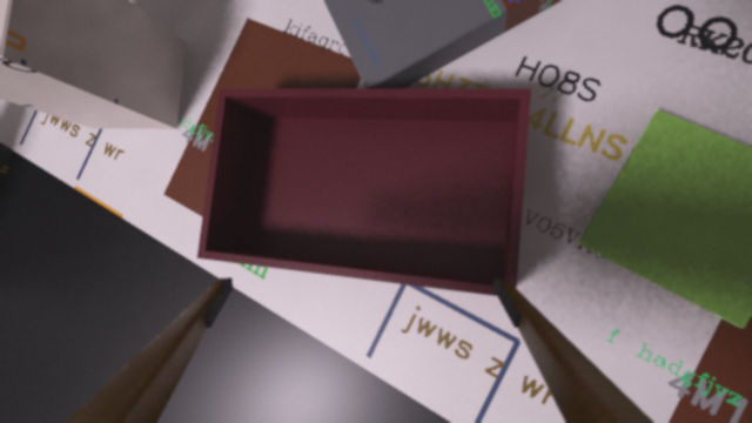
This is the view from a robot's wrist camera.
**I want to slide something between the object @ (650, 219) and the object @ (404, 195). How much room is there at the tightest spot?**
Around 3cm

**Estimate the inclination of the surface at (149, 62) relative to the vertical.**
Around 0 deg

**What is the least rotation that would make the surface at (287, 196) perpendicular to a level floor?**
Around 90 deg

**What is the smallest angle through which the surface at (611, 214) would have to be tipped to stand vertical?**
Around 90 deg

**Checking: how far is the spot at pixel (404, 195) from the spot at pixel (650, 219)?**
Around 10cm

